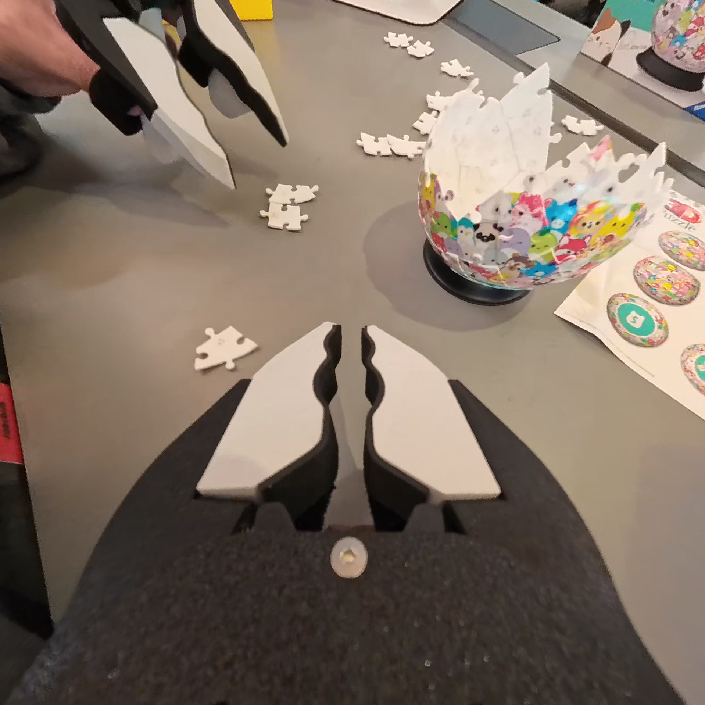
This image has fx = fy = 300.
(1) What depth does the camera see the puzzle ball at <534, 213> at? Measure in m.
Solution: 0.135m from the camera.
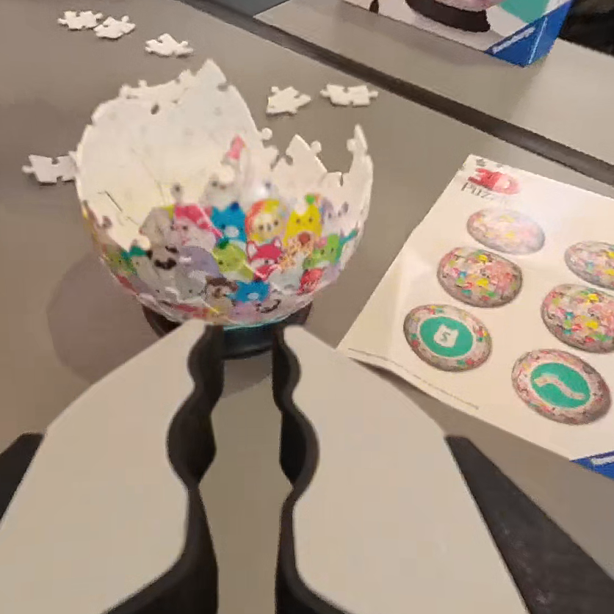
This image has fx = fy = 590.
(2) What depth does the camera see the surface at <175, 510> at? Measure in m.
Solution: 0.076m from the camera.
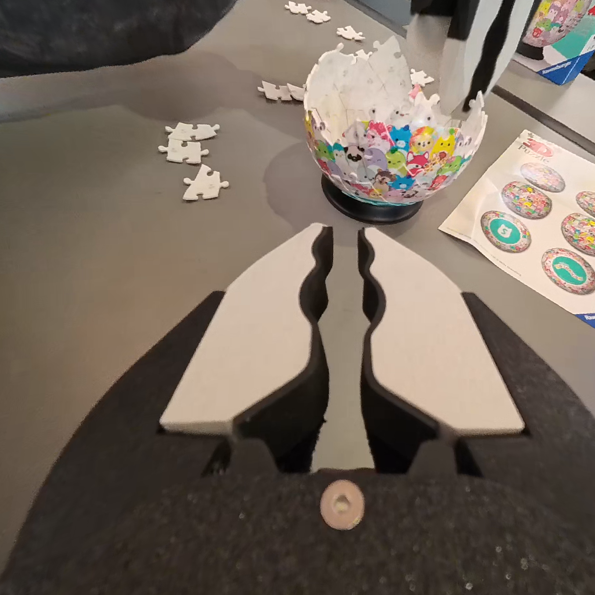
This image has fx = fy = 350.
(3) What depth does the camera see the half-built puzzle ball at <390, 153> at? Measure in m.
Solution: 0.198m from the camera.
